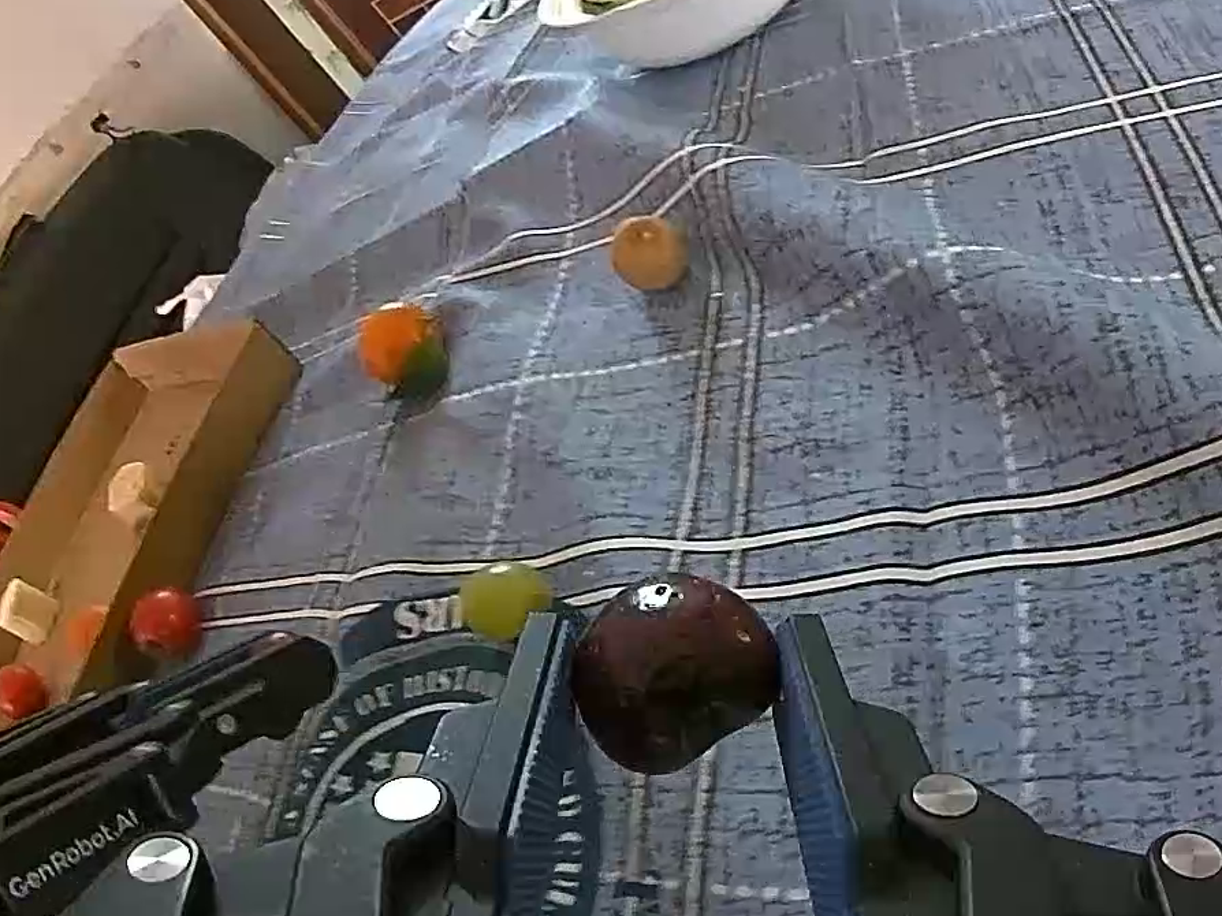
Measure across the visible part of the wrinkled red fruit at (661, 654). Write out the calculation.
Real size: about 2.5 cm
Edges: (621, 595), (719, 738)
Apparent size = sqrt((719 - 621)^2 + (738 - 595)^2) = 173 px
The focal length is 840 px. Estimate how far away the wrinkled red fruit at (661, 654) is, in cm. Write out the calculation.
Depth = focal length * real size / apparent size = 840 * 2.5 / 173 = 12.1 cm
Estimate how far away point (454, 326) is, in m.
0.342
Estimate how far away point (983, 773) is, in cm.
14.6
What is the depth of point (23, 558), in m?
0.422
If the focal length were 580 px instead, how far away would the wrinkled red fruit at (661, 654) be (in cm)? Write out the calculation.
Depth = focal length * real size / apparent size = 580 * 2.5 / 173 = 8.4 cm
